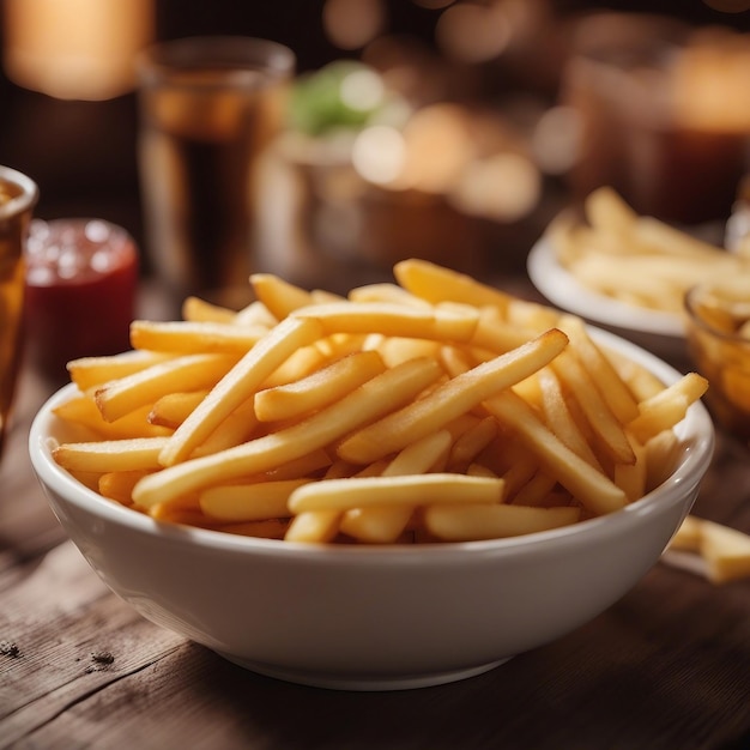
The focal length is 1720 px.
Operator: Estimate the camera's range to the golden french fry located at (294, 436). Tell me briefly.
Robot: Roughly 47.2cm from the viewpoint.
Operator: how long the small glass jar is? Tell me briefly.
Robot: Looks like 6.6cm.
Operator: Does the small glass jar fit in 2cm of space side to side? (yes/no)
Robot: No.
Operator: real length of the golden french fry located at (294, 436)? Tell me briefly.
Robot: Around 9.0cm, longest side.
